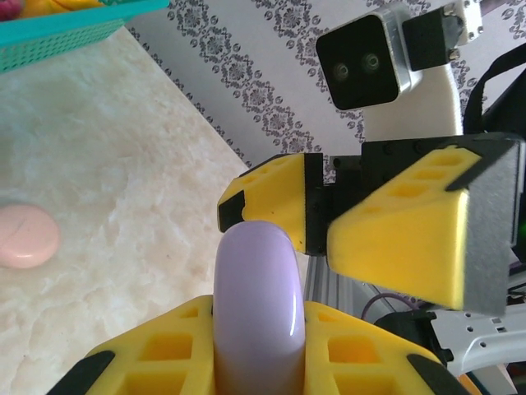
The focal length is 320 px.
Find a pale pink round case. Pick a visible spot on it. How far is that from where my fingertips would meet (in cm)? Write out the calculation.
Where the fingertips would meet: pixel (260, 318), depth ~ 9.4 cm
Pale pink round case: pixel (25, 235), depth ~ 22.6 cm
Forward = object depth - fingertip depth = 22.6 - 9.4 = 13.2 cm
Right of the fingertips ~ -16.5 cm
Down from the fingertips ~ -0.9 cm
Total distance = sqrt(forward**2 + right**2 + down**2) = sqrt(13.2**2 + (-16.5)**2 + (-0.9)**2) = 21.1 cm
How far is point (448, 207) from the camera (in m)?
0.09
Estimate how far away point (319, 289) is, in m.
0.55
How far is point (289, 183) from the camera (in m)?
0.18
